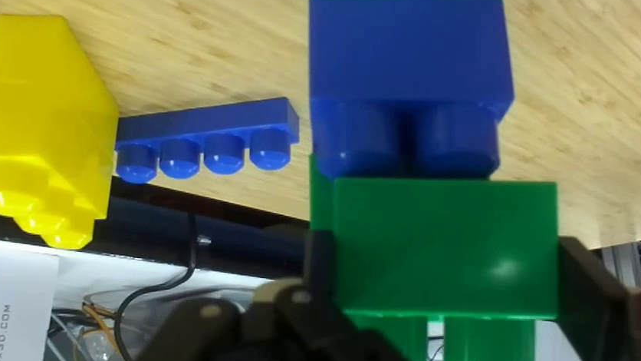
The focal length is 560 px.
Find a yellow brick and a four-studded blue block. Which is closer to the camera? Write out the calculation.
Yellow brick: at (41, 150), depth ≈ 25.7 cm
Four-studded blue block: at (163, 139), depth ≈ 36.4 cm
Comparison: 25.7 < 36.4
Closer: yellow brick
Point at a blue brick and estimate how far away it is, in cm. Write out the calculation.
Position in the image: (409, 54)
Opposite edges: (310, 87), (512, 87)
Size in pixels = 512 - 310 = 202 px
Actual size ≈ 6.2 cm
Distance from the camera = focal length * actual size / size in pixels = 560 * 6.2 / 202 = 17.2 cm
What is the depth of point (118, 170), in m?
0.369
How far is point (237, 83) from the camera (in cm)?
33.7
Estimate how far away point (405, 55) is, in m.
0.176
